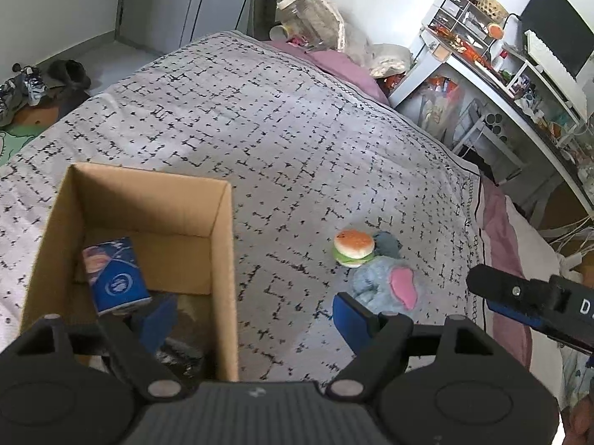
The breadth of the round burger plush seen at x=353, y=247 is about 5cm.
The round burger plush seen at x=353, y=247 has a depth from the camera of 34cm.
